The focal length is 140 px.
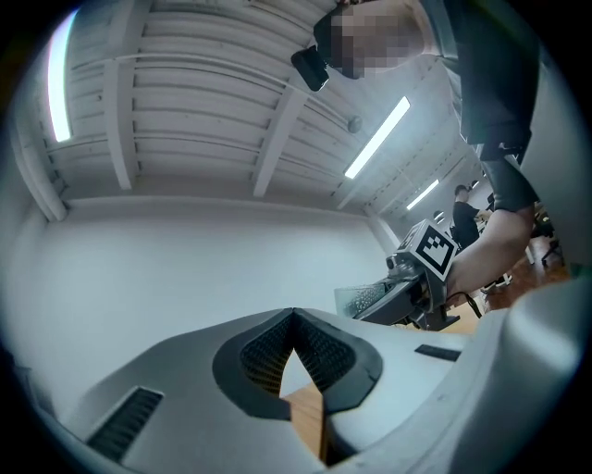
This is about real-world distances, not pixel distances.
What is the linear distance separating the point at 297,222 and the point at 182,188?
164.4cm

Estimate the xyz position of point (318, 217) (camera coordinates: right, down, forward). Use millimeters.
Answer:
(423, -308, 2425)

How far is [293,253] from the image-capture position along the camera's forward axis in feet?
5.743

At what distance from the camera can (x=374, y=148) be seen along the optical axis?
125.6 centimetres

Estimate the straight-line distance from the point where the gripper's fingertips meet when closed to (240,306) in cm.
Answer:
126.8

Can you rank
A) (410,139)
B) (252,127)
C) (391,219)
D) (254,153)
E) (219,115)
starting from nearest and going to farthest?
(219,115) < (252,127) < (254,153) < (410,139) < (391,219)

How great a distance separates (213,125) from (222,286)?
5.312ft

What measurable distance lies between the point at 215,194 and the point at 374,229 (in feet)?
10.664

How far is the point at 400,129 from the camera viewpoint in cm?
164.3

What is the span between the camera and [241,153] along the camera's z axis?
4.768 feet

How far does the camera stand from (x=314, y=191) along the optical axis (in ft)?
7.461

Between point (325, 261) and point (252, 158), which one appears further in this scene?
point (325, 261)

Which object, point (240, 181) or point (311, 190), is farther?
point (311, 190)

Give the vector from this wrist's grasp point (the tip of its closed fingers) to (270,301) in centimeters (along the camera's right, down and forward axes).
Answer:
(-24.1, 59.5, 115.8)

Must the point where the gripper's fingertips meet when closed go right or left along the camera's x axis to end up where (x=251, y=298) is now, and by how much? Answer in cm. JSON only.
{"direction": "left", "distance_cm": 41.5}

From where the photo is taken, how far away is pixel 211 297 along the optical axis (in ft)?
3.462

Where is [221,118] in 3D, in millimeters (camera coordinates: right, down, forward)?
(-744, -1179, 1084)

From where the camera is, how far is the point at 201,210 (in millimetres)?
1506

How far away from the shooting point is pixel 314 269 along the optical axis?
173.2cm

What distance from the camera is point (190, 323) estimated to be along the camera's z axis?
33.06 inches

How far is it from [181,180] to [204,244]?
0.922 metres

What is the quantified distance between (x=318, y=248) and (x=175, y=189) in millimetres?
2072

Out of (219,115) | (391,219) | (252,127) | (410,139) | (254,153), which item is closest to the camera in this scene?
(219,115)

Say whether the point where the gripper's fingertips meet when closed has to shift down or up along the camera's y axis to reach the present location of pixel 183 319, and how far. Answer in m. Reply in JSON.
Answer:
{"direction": "down", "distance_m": 0.624}

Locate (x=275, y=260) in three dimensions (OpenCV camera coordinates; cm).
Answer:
(-22.3, 29.9, 157.6)

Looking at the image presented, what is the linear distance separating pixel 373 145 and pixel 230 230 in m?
1.859
